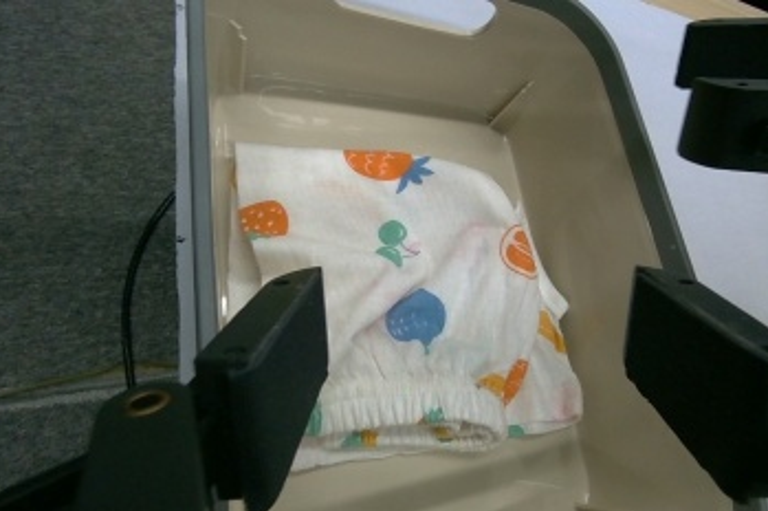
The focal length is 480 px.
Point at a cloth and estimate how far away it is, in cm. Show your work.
Pixel: (414, 309)
Edges: (390, 152), (421, 450)
Size in the image = sqrt((421 - 390)^2 + (450 - 152)^2) = 300 px
Actual size: about 14.2 cm
Distance = focal length * actual size / size in the image = 480 * 14.2 / 300 = 22.7 cm
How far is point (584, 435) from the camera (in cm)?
25.1
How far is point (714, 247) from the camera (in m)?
0.382
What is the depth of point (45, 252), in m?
0.752
